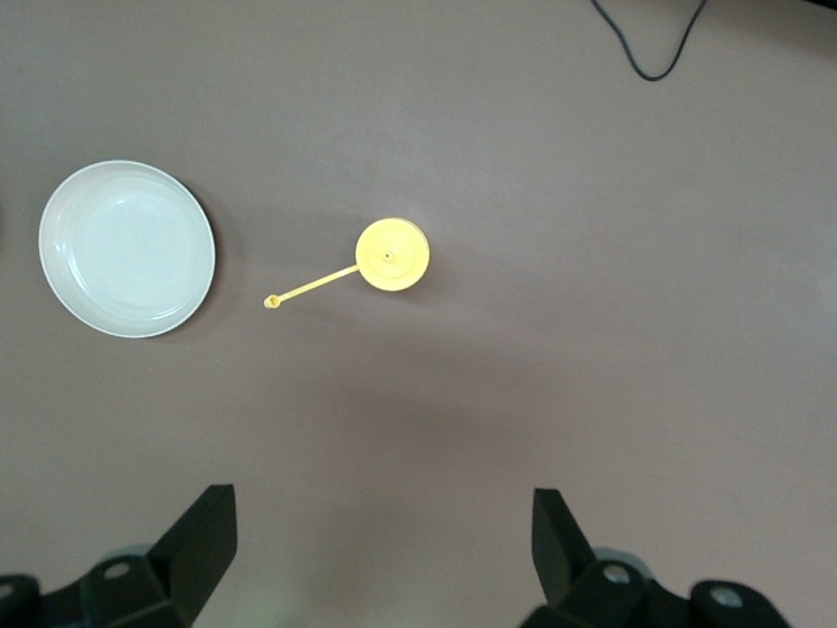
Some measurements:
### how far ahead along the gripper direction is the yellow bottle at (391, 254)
27.2cm

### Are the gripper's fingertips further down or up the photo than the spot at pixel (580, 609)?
up

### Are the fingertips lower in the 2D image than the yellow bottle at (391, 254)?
yes

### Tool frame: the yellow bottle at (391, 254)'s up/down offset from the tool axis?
8.0cm up

